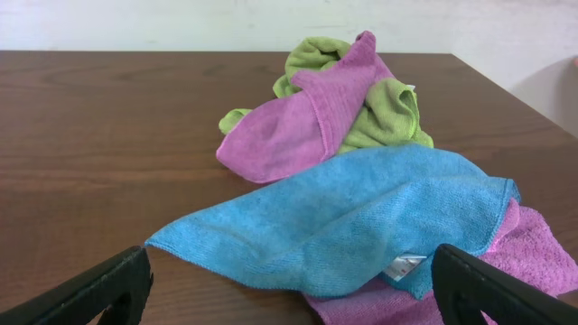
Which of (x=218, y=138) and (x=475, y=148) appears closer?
(x=218, y=138)

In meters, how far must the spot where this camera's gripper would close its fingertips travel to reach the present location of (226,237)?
0.159

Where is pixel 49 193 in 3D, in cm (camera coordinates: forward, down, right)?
(28.5, 3.2, -23.3)

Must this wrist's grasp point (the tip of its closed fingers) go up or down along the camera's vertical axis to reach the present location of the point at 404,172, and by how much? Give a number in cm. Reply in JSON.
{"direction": "up", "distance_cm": 2.3}

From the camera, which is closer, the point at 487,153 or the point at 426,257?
the point at 426,257

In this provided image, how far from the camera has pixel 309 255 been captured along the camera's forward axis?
0.228 meters

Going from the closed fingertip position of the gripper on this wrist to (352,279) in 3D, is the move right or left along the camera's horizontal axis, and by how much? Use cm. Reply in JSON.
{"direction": "right", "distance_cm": 5.0}

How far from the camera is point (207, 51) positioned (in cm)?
57.2

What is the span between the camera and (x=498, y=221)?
20.7 cm

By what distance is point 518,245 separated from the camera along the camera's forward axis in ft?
0.747

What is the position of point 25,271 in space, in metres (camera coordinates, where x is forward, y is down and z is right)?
(0.228, 0.087, -0.204)

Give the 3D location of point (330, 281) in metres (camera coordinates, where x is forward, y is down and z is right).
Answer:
(0.219, 0.090, 0.033)

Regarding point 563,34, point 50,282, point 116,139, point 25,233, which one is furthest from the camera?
point 563,34

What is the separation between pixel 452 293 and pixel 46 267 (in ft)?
0.936

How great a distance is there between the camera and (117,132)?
14.36 inches

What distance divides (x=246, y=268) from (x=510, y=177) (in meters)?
0.347

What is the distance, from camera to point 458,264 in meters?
0.081

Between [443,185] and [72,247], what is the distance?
31.1 centimetres

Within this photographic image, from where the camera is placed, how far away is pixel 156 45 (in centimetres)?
55.9

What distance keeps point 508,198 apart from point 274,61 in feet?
1.482

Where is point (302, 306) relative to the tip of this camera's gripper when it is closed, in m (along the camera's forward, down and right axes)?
(0.131, 0.078, 0.012)

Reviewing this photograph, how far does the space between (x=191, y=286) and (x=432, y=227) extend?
196 millimetres

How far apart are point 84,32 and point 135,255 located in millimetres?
598

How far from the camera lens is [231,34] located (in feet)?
1.881

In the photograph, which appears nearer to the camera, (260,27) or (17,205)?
(17,205)

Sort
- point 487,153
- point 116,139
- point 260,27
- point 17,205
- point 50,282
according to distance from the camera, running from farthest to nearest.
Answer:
point 260,27
point 487,153
point 116,139
point 17,205
point 50,282

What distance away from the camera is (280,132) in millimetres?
313
